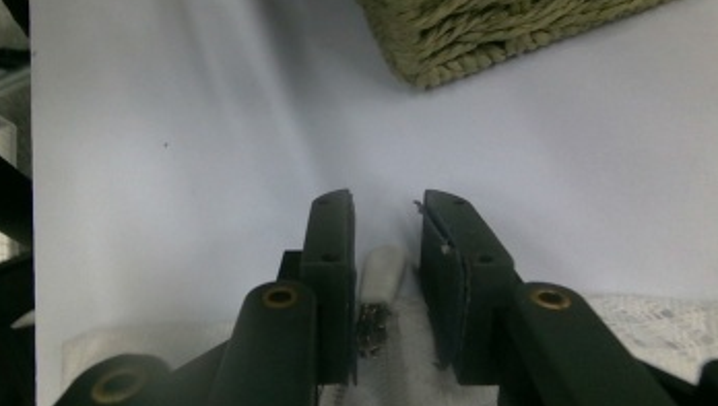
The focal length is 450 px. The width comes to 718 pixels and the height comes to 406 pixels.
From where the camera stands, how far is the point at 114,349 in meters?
0.114

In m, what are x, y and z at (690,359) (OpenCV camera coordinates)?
(0.071, 0.033, 0.096)

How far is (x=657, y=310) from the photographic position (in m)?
0.101

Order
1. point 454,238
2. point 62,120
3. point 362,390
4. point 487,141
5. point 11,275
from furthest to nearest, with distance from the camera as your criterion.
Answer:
point 11,275
point 62,120
point 487,141
point 362,390
point 454,238

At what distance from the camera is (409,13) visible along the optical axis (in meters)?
0.103

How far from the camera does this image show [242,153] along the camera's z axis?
13.0 cm

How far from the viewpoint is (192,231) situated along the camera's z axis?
0.123 metres

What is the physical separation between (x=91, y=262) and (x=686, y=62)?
0.566 feet

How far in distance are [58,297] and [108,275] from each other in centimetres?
1.5

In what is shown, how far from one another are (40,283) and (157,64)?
77 millimetres

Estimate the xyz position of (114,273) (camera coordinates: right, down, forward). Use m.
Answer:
(-0.068, 0.019, 0.122)

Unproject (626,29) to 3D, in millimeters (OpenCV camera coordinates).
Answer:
(76, -49, 128)

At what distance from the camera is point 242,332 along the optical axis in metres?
0.063

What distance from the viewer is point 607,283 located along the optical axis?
10.4 cm

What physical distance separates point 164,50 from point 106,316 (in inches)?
3.48

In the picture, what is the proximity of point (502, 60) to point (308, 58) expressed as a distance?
0.058 m

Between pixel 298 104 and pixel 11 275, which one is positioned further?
pixel 11 275

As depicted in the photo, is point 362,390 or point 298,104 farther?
point 298,104

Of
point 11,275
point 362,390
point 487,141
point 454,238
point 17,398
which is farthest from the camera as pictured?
point 11,275

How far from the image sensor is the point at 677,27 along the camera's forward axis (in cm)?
12.6

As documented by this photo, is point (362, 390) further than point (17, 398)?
No

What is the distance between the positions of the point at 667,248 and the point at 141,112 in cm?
15.1

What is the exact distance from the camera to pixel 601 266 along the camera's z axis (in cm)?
10.6
